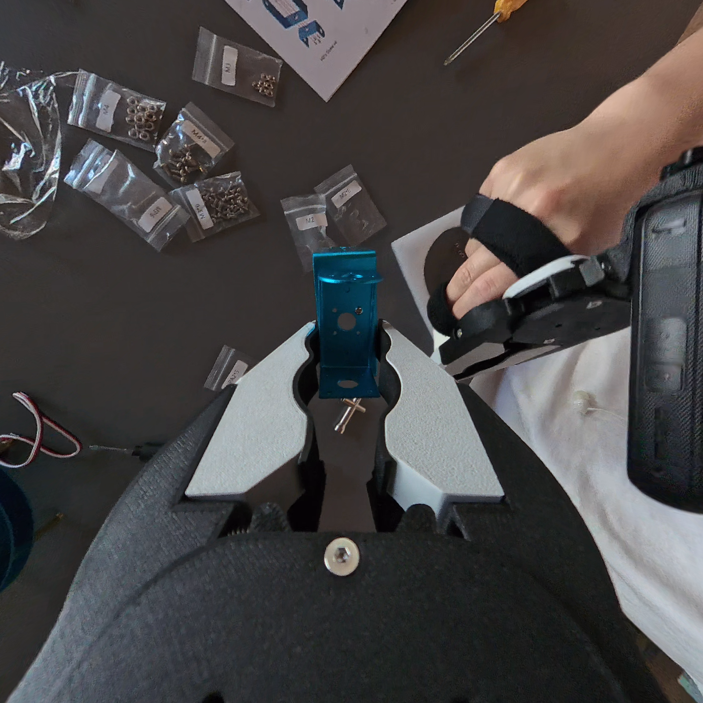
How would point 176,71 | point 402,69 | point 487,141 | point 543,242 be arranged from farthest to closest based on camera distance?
point 487,141, point 402,69, point 176,71, point 543,242

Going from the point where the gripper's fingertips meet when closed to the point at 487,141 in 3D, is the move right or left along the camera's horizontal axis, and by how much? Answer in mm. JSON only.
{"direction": "right", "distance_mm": 136}

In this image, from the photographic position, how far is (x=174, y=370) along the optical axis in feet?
0.83

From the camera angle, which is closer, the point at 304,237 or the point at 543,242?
the point at 543,242

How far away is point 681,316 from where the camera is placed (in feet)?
0.34

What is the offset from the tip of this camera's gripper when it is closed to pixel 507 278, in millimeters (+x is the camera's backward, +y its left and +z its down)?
(-6, -84, -25)

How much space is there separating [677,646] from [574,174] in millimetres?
361

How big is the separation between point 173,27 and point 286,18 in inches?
3.58

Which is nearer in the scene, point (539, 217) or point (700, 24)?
point (539, 217)

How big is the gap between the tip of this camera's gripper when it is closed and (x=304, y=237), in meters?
0.14

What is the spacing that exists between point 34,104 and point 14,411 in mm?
231

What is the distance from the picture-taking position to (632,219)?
0.398 feet

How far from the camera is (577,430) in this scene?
279 mm

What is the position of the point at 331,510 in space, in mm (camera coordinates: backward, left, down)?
(-294, 20, 158)

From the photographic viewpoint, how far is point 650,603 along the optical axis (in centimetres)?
22.9

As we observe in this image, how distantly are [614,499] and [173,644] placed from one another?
1.070ft

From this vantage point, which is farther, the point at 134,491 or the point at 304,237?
the point at 304,237

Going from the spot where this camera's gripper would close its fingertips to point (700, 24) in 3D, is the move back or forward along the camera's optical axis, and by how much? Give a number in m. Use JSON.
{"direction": "forward", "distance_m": 0.188}

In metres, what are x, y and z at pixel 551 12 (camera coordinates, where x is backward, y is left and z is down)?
(-0.295, -0.200, -0.338)

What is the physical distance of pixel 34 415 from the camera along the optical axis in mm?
225

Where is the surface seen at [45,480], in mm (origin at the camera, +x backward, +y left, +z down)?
(-240, 250, 105)

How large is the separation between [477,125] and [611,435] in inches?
12.50

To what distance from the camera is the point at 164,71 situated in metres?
0.23

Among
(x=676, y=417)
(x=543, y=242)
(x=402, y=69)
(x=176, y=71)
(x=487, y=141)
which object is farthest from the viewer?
(x=487, y=141)

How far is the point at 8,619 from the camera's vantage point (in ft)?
0.80

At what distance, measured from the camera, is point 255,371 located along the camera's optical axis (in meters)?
0.10

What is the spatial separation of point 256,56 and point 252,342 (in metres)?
0.24
